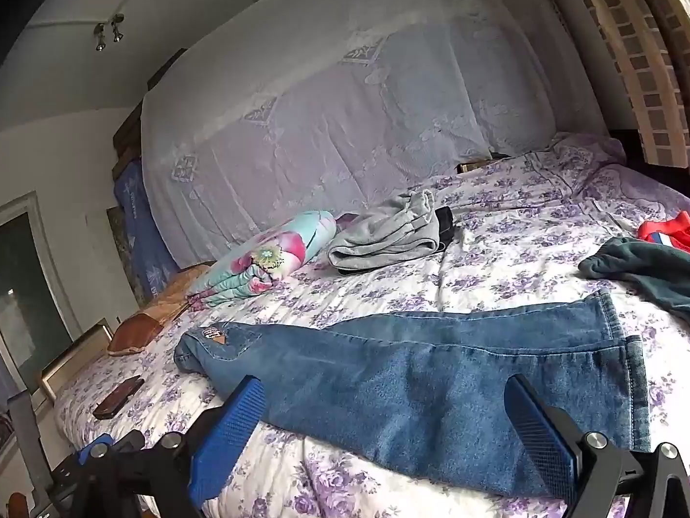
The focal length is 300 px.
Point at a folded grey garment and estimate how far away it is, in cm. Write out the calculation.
Pixel: (388, 239)
Edges: (329, 247), (437, 218)
Apparent size = √((437 − 329)² + (247 − 218)²) = 112 px
Actual size ≈ 24.5 cm
Depth = focal length × actual size / apparent size = 300 × 24.5 / 112 = 65.6 cm
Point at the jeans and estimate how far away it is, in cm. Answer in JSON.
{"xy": [407, 380], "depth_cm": 26.9}
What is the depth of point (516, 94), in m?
0.705
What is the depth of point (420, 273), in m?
0.536
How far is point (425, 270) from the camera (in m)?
0.543
